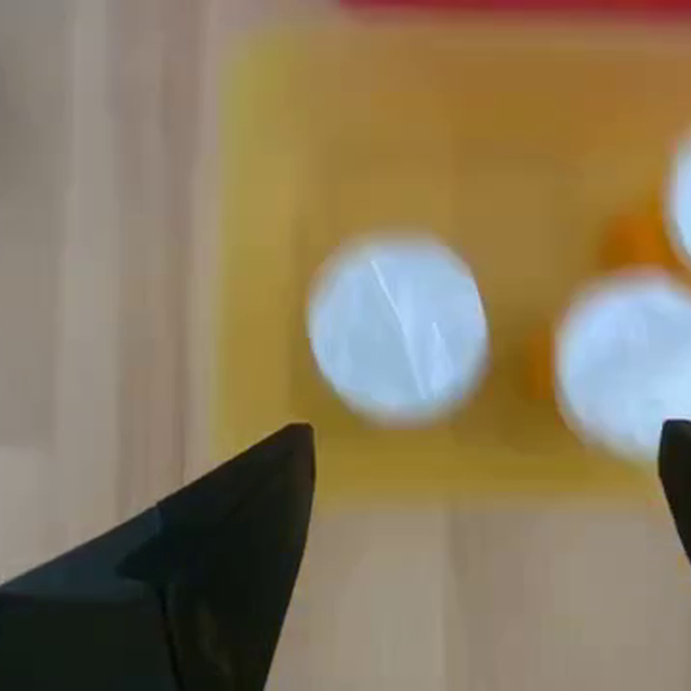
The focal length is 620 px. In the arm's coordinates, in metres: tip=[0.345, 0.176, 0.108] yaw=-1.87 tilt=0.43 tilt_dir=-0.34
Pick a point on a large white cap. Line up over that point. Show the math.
Large white cap: at (396, 306)
Where the gripper would land: (452, 417)
Error right in the image ≈ -0.018 m
Error up in the image ≈ 0.031 m
Image right, in the arm's axes = (cos(yaw), sin(yaw)) = (cos(-1.87), sin(-1.87)) = (-0.295, -0.956)
Image up, in the arm's axes = (-sin(yaw), cos(yaw)) = (0.956, -0.295)
Move = error right × image right + error up × image up = -0.018 × (-0.295, -0.956) + 0.031 × (0.956, -0.295) = (0.035, 0.008) m
New position = tip + move = (0.345, 0.176) + (0.035, 0.008) = (0.380, 0.184) m
Length of the move = √(0.035² + 0.008²) = 0.036 m
Lined up before the move (within 0.02 m)? 0.036 ≥ 0.02, so no
